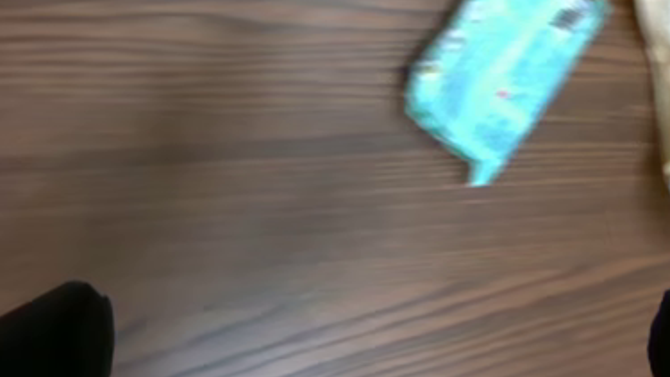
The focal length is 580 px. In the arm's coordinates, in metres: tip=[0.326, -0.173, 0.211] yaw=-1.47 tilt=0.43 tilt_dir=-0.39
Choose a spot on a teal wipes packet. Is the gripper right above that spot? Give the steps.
Teal wipes packet: pixel (492, 70)
Going straight down, the gripper lands at: (287, 142)
Error right in the picture ≈ 0.103 m
Error up in the picture ≈ 0.039 m
Picture right, in the arm's axes = (cos(yaw), sin(yaw)) = (cos(-1.47), sin(-1.47)) = (0.101, -0.995)
Picture up, in the arm's axes = (-sin(yaw), cos(yaw)) = (0.995, 0.101)
Move = error right · picture right + error up · picture up = 0.103 · (0.101, -0.995) + 0.039 · (0.995, 0.101) = (0.049, -0.099) m
Goal = tip + move = (0.326, -0.173) + (0.049, -0.099) = (0.375, -0.272) m
Length of the move = √(0.049² + (-0.099)²) = 0.110 m
Lined up (within 0.02 m)? 0.110 ≥ 0.02, so no
